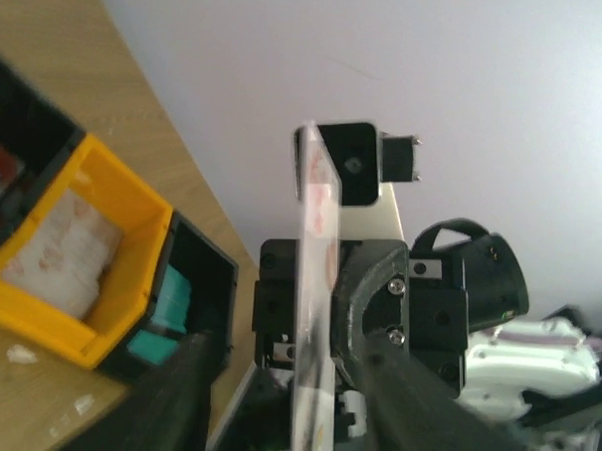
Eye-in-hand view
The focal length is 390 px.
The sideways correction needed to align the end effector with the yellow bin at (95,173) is 7.6 in to the left.
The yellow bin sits 15.8 in from the camera.
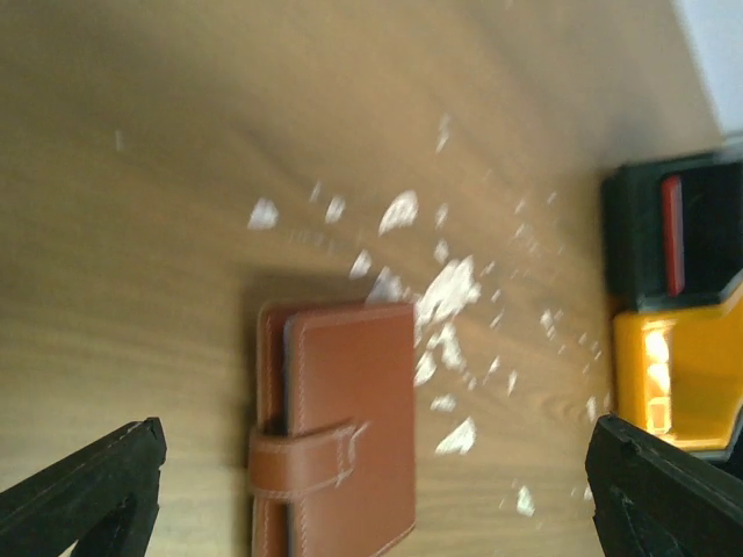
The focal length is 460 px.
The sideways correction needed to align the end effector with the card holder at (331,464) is 0.6 in to the left.
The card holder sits 6.4 in from the camera.
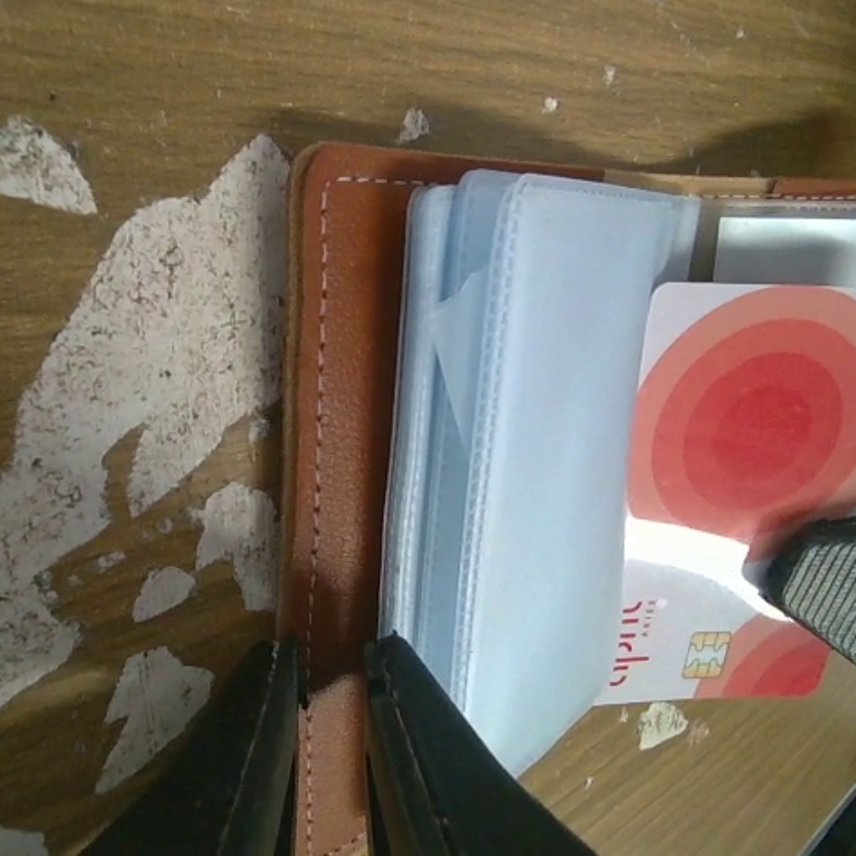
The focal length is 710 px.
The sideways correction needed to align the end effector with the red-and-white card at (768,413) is 3.0 in to the right.
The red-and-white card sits 4.8 in from the camera.
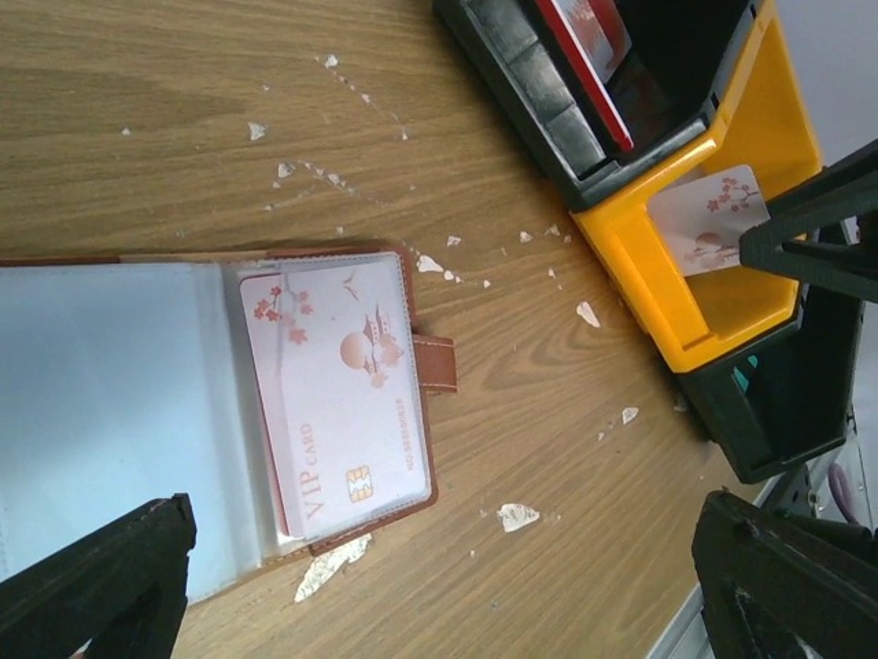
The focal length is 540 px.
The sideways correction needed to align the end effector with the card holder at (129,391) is 3.3 in to the left.
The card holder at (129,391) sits 5.6 in from the camera.
